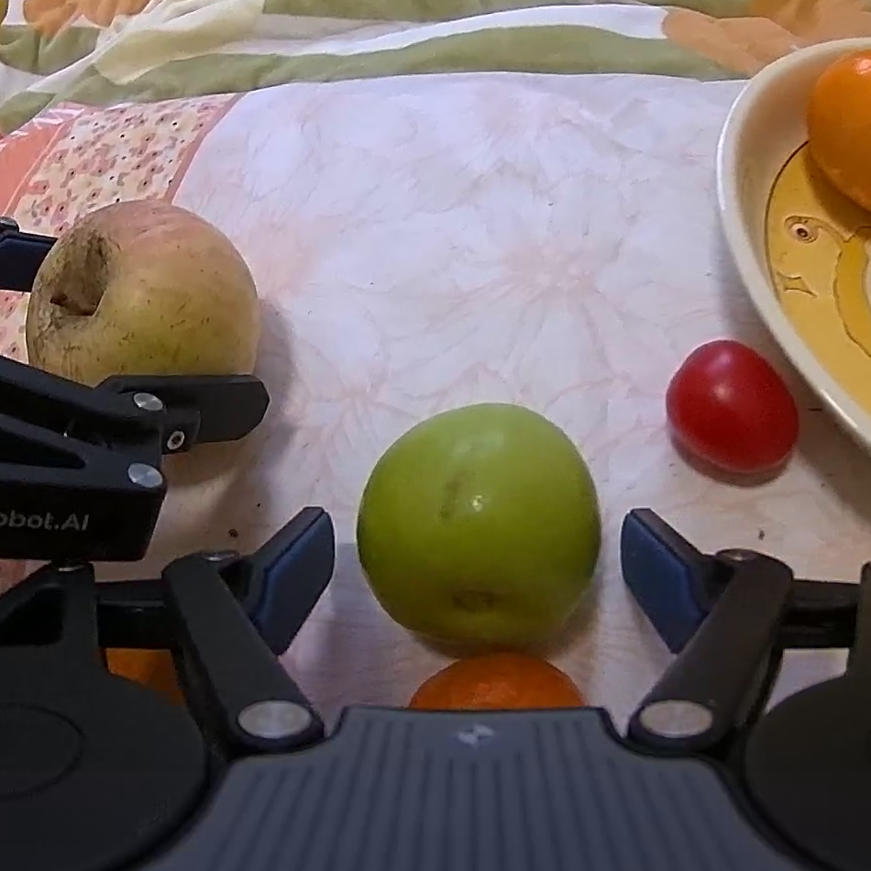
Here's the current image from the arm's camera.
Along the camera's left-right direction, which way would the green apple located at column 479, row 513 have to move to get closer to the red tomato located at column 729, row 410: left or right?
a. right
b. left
a.
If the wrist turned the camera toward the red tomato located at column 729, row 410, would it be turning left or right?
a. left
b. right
b.
